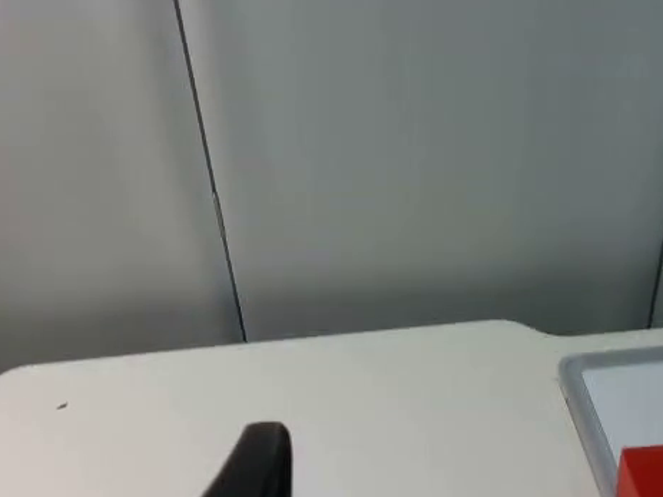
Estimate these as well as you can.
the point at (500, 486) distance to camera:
65.6 cm
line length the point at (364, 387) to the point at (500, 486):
14.4 cm
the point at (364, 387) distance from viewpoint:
74.6 cm
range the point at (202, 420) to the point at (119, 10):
33.4 cm
